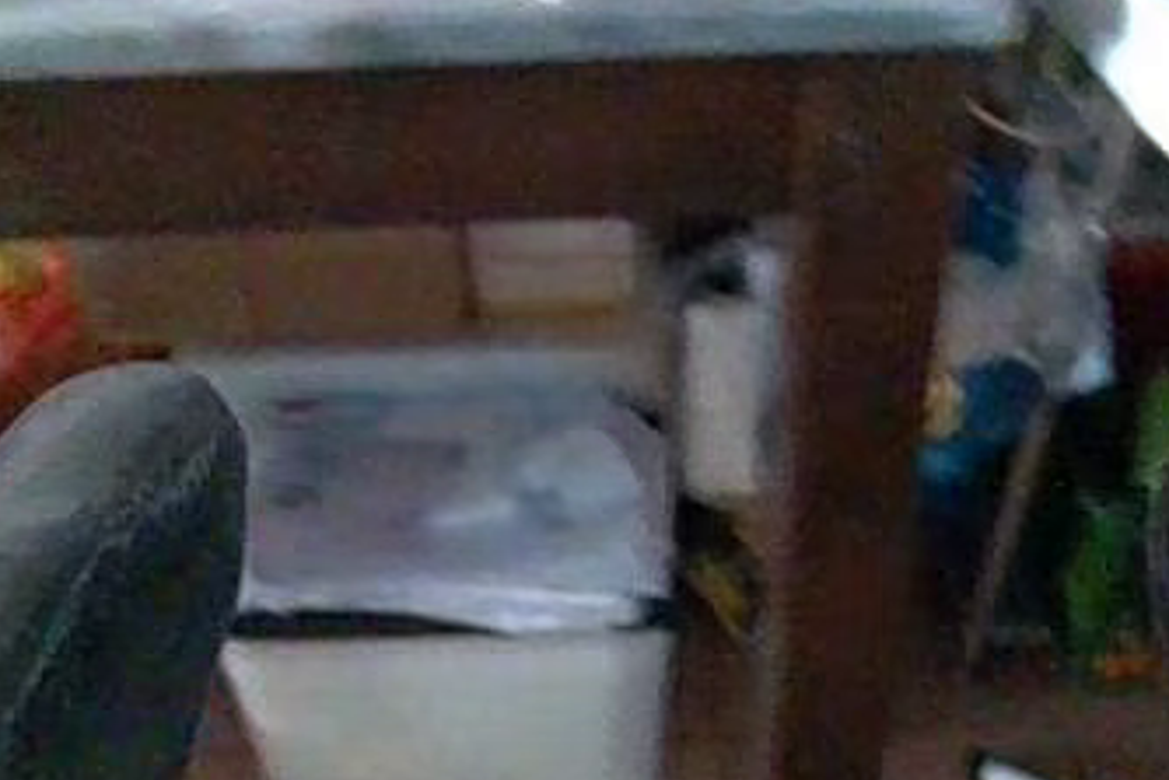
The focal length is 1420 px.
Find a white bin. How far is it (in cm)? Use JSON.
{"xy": [372, 725], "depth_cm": 96.7}
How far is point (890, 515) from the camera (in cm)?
62.5
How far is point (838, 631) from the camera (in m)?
0.666
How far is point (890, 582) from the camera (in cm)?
64.8
